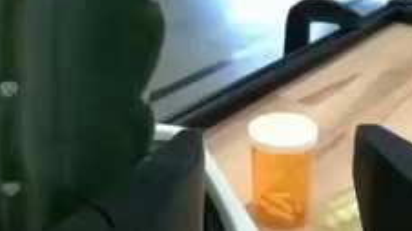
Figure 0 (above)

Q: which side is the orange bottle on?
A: right
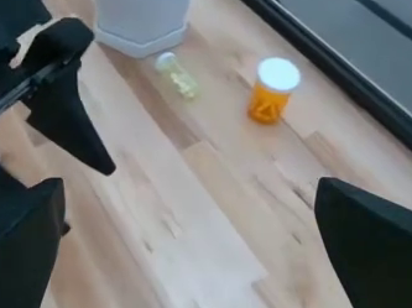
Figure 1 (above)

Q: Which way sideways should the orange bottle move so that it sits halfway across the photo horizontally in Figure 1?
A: left
